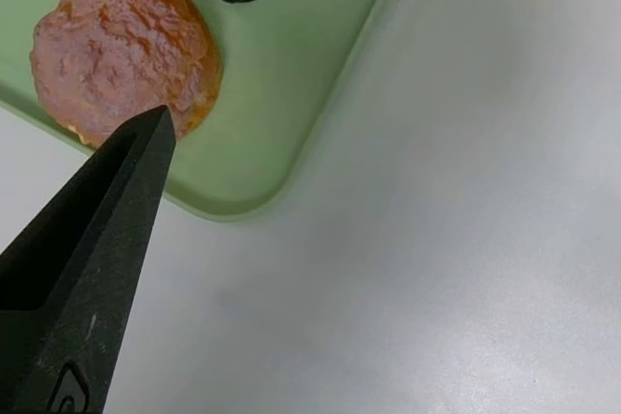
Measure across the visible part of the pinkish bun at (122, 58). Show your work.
Actual size ≈ 7.2 cm
Edges: (30, 69), (218, 48)
Size in the image = √((218 - 30)² + (69 - 48)²) = 189 px
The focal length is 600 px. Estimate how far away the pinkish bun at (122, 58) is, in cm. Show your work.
Distance = focal length × actual size / size in the image = 600 × 7.2 / 189 = 22.9 cm
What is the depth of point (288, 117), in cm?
27.0
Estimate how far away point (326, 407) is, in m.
0.267
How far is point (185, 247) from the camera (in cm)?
27.7
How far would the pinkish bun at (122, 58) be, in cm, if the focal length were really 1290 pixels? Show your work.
Distance = focal length × actual size / size in the image = 1290 × 7.2 / 189 = 49.1 cm
